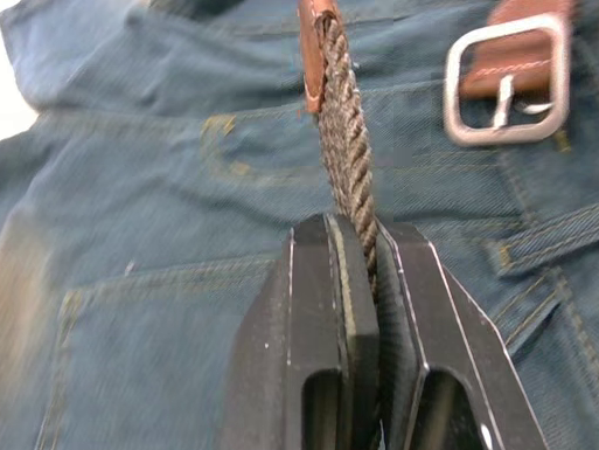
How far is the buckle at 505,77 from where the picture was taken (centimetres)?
16.8 centimetres, roughly.
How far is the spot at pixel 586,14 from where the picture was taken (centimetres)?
17.2 centimetres, roughly.
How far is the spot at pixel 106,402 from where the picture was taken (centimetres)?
19.3 centimetres, roughly.
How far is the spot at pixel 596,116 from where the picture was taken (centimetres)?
15.5 centimetres, roughly.
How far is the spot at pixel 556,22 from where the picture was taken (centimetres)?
16.0 centimetres, roughly.
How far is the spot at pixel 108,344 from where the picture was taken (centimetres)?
20.8 centimetres, roughly.
